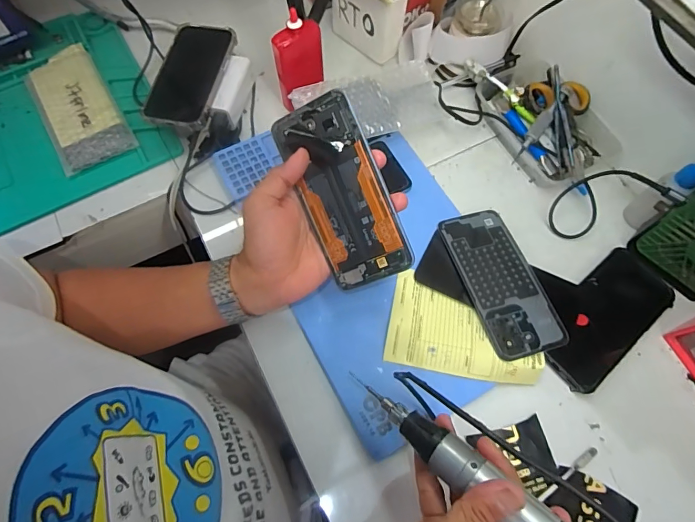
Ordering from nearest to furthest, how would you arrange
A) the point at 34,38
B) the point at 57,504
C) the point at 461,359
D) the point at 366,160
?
the point at 57,504 < the point at 366,160 < the point at 461,359 < the point at 34,38

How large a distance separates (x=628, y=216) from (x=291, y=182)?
40.3cm

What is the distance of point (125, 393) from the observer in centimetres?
31.6

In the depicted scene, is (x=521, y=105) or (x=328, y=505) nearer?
(x=328, y=505)

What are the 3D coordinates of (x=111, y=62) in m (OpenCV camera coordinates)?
(-0.322, -0.271, 0.564)

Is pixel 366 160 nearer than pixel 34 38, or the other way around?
pixel 366 160

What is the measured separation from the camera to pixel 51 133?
1.674ft

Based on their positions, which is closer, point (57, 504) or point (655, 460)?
point (57, 504)

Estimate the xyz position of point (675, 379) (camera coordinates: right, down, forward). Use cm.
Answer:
(33.6, 12.1, 42.4)

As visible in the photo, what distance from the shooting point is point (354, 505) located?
0.370 m

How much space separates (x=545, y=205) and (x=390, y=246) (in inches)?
9.40

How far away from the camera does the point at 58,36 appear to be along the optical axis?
0.580m

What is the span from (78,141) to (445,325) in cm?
47.9

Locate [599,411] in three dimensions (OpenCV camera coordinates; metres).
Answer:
(0.250, 0.149, 0.410)

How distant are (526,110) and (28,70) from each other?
0.653 meters

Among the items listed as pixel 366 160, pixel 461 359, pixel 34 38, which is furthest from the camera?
pixel 34 38

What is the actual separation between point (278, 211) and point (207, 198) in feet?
0.555

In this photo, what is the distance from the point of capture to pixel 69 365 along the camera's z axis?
0.283 m

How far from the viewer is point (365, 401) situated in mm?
399

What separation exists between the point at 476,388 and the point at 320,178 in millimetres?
253

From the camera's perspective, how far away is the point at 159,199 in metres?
0.498

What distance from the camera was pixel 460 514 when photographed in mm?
251

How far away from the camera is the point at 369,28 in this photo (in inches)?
21.20
